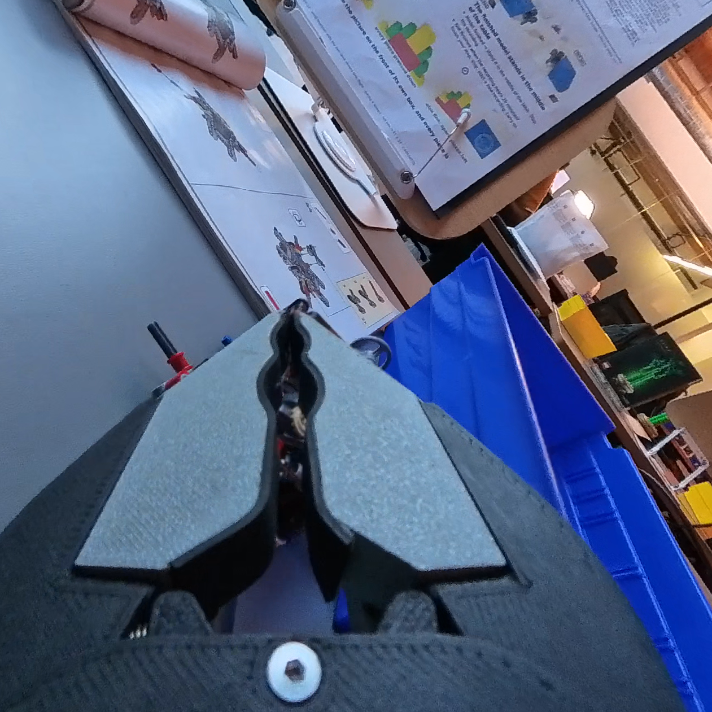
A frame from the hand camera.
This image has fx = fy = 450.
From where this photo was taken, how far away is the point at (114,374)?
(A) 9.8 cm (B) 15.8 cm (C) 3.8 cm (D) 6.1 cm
(B) 15.8 cm
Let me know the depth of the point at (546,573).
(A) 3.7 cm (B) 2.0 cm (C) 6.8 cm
(C) 6.8 cm
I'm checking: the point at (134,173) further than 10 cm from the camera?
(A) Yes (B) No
(A) Yes
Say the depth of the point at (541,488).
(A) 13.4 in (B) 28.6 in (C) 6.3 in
(C) 6.3 in
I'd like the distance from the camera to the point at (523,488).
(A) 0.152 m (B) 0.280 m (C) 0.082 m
(C) 0.082 m
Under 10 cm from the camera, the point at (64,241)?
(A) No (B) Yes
(A) No
